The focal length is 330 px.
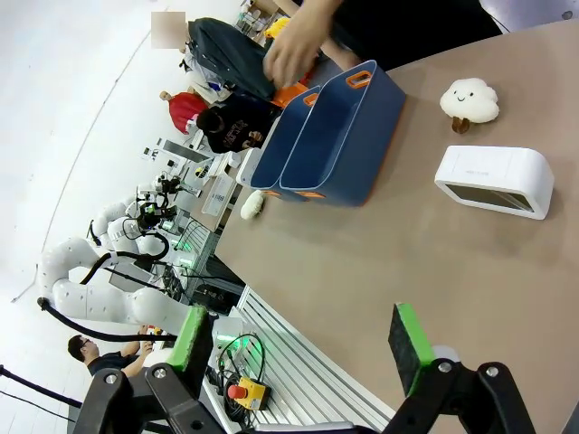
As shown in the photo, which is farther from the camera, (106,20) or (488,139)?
(106,20)

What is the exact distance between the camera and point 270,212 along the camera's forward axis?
0.92 metres

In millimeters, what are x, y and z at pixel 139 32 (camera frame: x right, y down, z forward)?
(-2479, -3156, 4355)

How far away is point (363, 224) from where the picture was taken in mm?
552

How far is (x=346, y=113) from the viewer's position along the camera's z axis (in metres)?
0.74

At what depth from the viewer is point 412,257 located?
430 millimetres

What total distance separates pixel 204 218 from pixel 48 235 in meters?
3.77

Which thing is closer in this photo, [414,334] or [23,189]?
[414,334]

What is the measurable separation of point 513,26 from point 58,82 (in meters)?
5.72

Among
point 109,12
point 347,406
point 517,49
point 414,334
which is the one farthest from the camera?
point 109,12

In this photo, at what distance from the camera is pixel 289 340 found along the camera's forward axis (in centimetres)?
86.6

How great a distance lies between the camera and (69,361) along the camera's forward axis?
414.9cm

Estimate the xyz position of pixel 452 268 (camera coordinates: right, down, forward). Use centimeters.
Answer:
(19.9, 5.6, 36.5)

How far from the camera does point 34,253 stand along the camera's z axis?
4312 millimetres

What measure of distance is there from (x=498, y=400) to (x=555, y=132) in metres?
0.37

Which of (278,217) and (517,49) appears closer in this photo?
(517,49)

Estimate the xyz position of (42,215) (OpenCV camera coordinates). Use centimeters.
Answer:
(-405.7, -12.8, 430.1)

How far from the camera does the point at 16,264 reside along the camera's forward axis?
415.9 cm

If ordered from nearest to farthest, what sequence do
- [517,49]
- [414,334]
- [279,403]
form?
[414,334] < [517,49] < [279,403]

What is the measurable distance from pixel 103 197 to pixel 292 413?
5211 millimetres

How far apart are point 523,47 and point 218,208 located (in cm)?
224.6

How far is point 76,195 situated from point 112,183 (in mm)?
671

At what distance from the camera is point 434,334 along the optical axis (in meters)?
0.35
